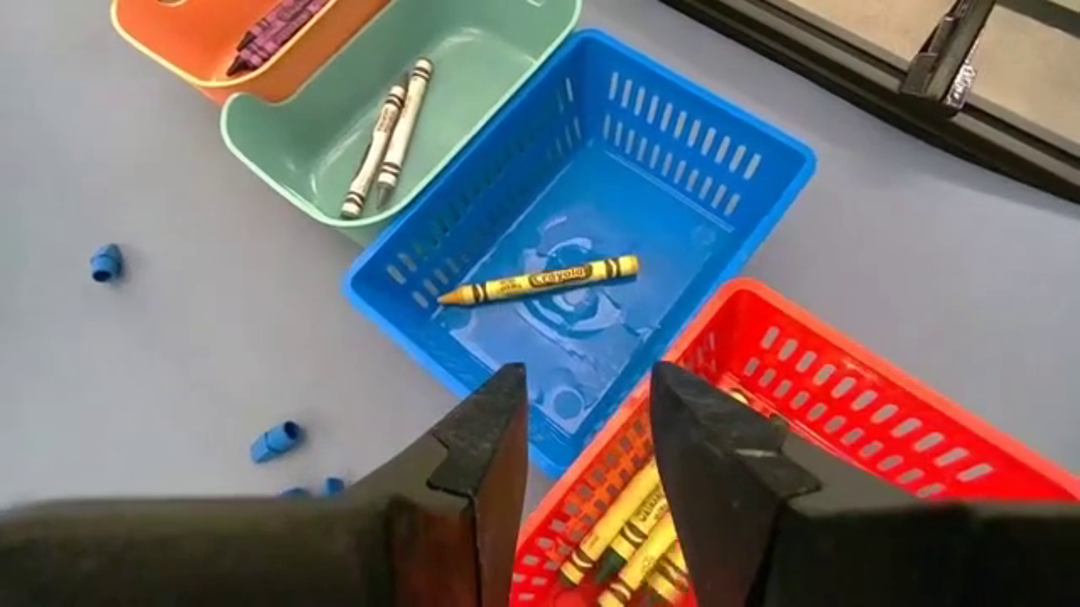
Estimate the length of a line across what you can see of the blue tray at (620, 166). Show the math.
Physical span: about 15.2 cm
Opposite edges: (446, 381), (701, 89)
Span in the image = sqrt((701 - 446)^2 + (381 - 89)^2) = 388 px
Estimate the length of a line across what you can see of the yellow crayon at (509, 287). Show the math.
Physical span: about 9.2 cm
Opposite edges: (439, 301), (638, 263)
Span in the image = sqrt((638 - 439)^2 + (301 - 263)^2) = 203 px
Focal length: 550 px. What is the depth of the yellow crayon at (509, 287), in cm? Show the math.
Distance = focal length * physical span / span in the image = 550 * 9.2 / 203 = 24.9 cm
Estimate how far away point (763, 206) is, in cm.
22.9
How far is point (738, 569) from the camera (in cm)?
7.0
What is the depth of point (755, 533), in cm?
6.5
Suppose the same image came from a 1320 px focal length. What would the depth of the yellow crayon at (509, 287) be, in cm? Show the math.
Distance = focal length * physical span / span in the image = 1320 * 9.2 / 203 = 59.8 cm
